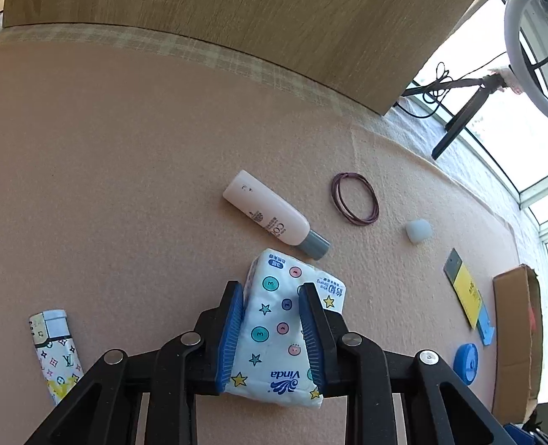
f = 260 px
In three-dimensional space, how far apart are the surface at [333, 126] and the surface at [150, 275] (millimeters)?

210 millimeters

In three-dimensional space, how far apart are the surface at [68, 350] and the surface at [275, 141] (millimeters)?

196 millimeters

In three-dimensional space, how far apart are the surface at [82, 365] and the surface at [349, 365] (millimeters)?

123 millimeters

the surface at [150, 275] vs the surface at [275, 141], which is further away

the surface at [275, 141]

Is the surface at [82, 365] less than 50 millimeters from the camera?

no

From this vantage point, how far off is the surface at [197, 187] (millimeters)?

154 millimeters

